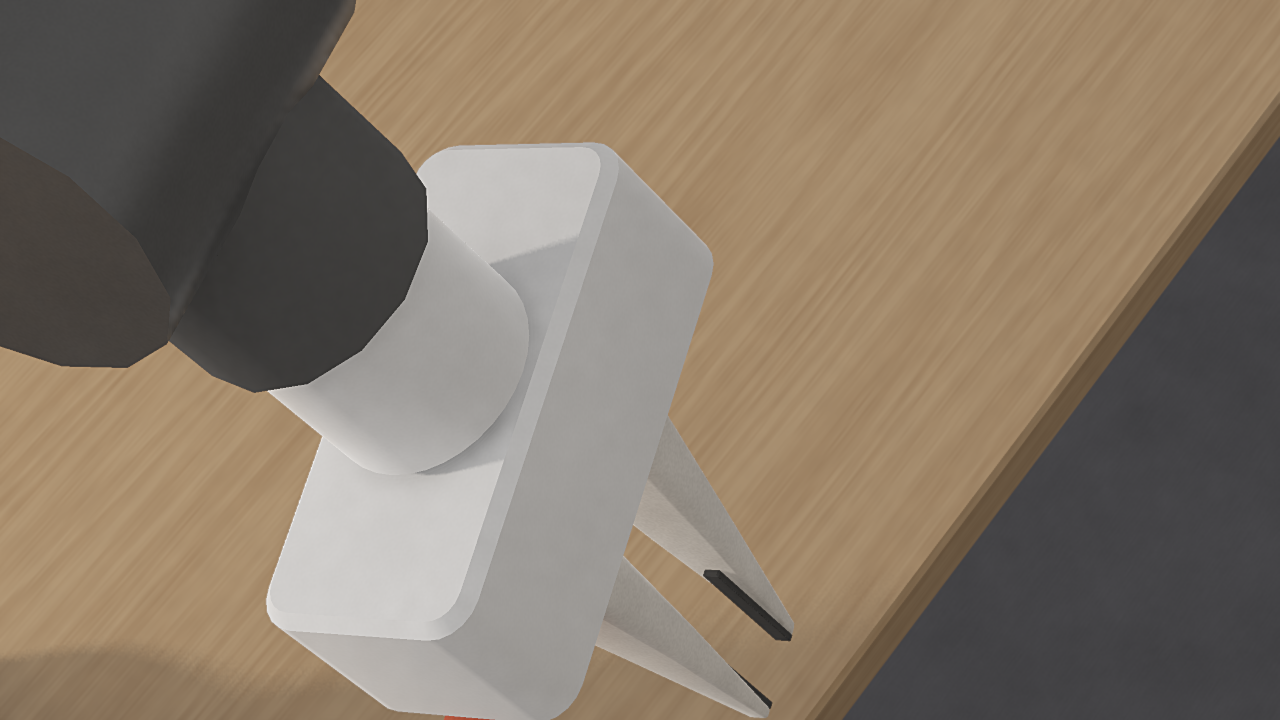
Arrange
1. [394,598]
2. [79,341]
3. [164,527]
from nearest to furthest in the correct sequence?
[79,341], [394,598], [164,527]

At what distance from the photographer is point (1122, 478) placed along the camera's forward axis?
7.128 ft

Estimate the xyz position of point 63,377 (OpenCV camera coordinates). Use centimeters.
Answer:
(-19.5, 0.6, 128.1)

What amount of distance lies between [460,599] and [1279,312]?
1.560 m

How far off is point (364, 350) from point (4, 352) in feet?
1.961

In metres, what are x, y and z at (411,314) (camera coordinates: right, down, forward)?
(-0.043, -0.009, 0.716)

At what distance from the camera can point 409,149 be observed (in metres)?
1.327

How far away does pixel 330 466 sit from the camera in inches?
29.99

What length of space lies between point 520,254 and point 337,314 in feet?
0.240

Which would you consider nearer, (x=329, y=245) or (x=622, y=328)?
(x=329, y=245)

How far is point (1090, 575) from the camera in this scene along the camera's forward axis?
2.138m

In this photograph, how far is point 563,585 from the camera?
75.0cm

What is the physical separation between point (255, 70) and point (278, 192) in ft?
0.092

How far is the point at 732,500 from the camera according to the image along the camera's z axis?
1241mm

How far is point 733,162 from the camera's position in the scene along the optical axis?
1.317 meters

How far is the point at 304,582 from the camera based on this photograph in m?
0.750

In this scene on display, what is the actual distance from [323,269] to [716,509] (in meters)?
0.159

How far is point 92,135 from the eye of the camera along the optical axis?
630mm

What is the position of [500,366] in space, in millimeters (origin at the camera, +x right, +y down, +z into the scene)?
(-27, 1, 737)

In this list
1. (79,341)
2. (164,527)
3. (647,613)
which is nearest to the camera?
(79,341)

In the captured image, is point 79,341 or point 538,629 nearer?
point 79,341

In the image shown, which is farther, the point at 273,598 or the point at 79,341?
the point at 273,598

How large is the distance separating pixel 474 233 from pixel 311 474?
0.195 ft
